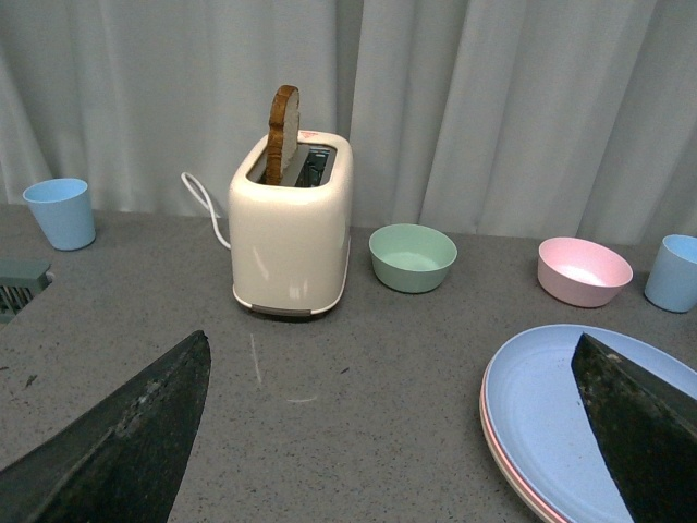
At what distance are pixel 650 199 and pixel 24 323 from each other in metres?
0.881

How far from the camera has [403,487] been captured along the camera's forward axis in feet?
1.157

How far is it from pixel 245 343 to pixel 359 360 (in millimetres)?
128

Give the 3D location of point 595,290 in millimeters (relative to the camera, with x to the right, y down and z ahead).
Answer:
(312, 28, 544)

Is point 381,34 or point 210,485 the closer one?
point 210,485

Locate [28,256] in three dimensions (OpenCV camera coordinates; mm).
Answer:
(-450, -16, 607)

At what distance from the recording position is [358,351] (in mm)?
481

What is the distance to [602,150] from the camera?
63.8 cm

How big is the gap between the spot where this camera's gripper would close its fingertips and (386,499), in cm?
29.3

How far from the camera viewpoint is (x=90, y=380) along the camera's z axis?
0.428 m

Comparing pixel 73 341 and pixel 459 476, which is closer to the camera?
pixel 459 476

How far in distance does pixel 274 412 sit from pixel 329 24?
1.581 feet

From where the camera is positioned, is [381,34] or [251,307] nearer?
[251,307]

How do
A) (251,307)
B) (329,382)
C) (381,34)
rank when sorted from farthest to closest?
(381,34) > (251,307) > (329,382)

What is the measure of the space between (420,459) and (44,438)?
1.070 feet

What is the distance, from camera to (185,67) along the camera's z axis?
0.615 m

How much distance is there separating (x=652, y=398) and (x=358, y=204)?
638mm

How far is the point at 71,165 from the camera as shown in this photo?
0.715 m

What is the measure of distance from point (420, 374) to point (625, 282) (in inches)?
12.07

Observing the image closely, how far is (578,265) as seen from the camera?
2.081 feet

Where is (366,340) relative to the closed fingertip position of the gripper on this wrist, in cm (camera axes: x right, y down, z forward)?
(1.1, 6.4, 39.6)

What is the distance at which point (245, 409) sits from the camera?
0.410 m

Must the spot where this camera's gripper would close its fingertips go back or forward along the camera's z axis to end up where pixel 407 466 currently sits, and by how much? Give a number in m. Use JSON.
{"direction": "forward", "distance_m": 0.267}

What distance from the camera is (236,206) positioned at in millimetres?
444

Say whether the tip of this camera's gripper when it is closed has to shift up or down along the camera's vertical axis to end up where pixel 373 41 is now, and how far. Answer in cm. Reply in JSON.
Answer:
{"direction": "up", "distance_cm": 30.7}

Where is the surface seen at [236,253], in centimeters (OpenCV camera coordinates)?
(-12.2, -1.6, 47.9)

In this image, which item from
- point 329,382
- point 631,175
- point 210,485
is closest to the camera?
point 210,485
